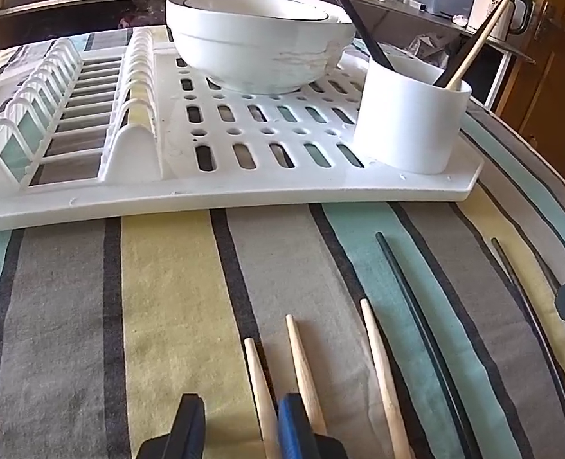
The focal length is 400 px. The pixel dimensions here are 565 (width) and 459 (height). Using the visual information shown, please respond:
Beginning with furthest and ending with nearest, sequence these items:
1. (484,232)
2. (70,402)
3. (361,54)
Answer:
(361,54)
(484,232)
(70,402)

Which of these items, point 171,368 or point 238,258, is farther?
point 238,258

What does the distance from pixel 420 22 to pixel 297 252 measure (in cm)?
160.6

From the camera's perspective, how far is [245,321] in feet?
0.498

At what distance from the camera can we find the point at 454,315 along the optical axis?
0.570 feet

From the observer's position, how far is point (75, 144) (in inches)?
8.84

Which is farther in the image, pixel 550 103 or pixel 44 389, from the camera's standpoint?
pixel 550 103

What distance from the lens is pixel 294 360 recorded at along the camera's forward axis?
0.140 metres

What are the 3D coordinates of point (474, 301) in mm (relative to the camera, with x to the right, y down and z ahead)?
(100, 33, 185)

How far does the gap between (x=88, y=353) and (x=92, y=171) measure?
4.51 inches

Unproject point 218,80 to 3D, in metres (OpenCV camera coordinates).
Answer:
(-0.048, -0.122, 0.301)

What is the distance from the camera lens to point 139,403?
0.117 m

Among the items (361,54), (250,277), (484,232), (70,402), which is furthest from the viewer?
(361,54)

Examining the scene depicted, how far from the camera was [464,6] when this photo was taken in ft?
4.100

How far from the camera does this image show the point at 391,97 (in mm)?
221

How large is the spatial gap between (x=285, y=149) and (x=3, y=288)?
0.585 ft

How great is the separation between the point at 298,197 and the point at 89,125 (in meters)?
0.157

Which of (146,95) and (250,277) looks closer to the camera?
(250,277)

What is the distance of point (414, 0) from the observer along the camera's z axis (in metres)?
1.357

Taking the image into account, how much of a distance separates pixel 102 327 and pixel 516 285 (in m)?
0.216

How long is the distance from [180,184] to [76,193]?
53mm

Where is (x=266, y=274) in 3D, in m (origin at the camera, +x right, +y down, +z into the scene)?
(-0.007, 0.020, 0.172)

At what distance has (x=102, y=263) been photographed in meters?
0.161
